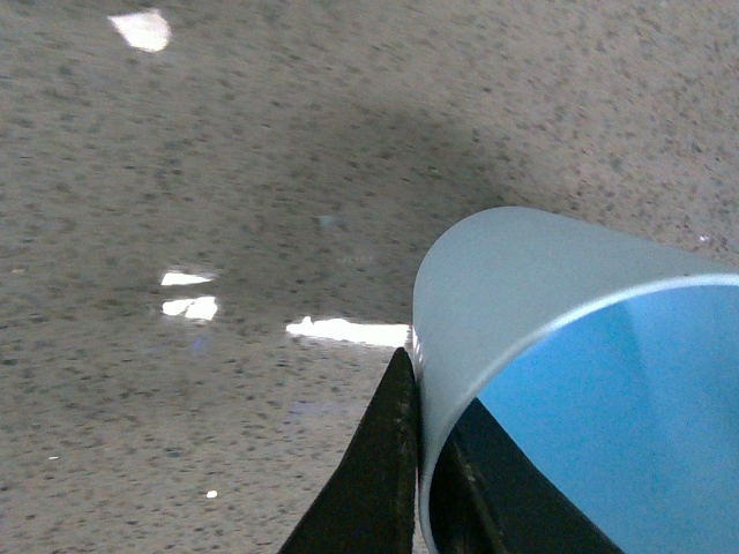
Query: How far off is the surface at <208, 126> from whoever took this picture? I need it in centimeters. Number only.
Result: 14.4
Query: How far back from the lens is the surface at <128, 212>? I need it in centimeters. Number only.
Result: 14.3
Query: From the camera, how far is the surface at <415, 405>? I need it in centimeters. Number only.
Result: 7.9
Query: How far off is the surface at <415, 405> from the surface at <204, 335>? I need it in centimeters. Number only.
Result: 10.0
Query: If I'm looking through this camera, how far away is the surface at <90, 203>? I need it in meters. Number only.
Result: 0.140
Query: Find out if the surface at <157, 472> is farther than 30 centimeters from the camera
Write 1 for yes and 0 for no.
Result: 0
